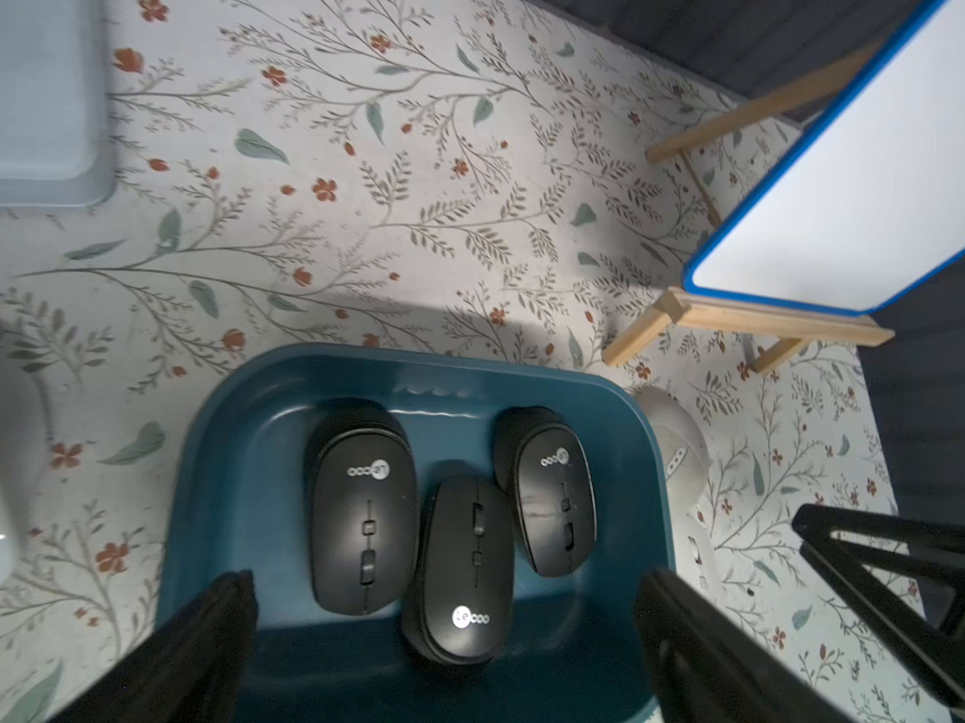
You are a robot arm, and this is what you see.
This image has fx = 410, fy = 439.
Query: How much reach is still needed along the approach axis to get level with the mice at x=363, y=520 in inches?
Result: The along-axis distance from the fingertips to the mice at x=363, y=520 works out to 3.4 inches.
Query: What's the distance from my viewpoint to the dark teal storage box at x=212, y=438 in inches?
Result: The range from the camera to the dark teal storage box at x=212, y=438 is 6.7 inches.
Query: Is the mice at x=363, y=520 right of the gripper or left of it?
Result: To grasp the mice at x=363, y=520, the jaws have to slide left.
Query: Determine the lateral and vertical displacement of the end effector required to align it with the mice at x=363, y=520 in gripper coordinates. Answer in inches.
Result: To center the mice at x=363, y=520 on the tool axis, the gripper moves 1.5 inches to the left and 2.8 inches down.
